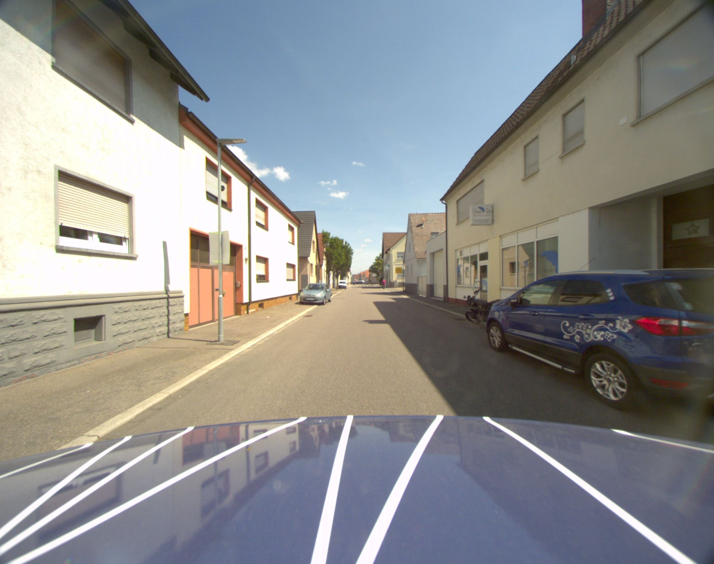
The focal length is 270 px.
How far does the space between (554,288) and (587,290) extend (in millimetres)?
620

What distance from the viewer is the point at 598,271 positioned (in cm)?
708

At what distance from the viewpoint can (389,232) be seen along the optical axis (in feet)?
225

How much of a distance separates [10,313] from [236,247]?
24.9 ft

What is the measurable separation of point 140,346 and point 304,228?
79.7 ft

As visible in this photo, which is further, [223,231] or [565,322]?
[223,231]

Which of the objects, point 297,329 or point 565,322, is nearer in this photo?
point 565,322

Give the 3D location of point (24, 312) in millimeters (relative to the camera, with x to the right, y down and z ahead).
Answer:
(-5134, 462, 3955)

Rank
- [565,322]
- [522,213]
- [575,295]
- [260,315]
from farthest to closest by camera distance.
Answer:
1. [260,315]
2. [522,213]
3. [575,295]
4. [565,322]

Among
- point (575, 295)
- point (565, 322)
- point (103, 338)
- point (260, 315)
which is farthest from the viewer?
point (260, 315)

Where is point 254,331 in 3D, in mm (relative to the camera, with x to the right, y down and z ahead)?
(-3455, 1661, 8773)

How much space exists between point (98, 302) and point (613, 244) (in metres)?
12.0

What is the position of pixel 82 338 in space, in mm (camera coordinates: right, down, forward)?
(-5261, 1080, 4948)

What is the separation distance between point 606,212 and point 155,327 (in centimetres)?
1188

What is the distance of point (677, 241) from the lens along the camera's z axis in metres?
6.79

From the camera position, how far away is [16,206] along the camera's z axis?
3917 millimetres

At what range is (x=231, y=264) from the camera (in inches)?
453

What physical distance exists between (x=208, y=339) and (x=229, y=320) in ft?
12.6

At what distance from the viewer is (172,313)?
7073 millimetres

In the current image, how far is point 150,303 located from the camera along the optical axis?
6.34 metres

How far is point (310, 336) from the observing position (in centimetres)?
822

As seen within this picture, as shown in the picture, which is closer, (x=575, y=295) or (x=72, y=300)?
(x=575, y=295)

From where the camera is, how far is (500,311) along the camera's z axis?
18.6 ft
